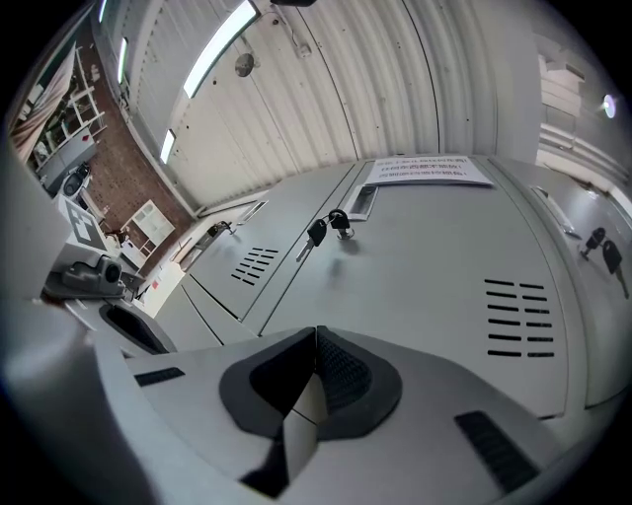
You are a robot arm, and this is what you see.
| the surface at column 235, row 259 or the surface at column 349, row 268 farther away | The surface at column 235, row 259. |
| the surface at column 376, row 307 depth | 10.6 centimetres. |
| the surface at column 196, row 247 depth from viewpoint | 284.0 centimetres. |
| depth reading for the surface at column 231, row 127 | 141.5 centimetres. |
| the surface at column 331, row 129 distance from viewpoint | 113.5 centimetres. |
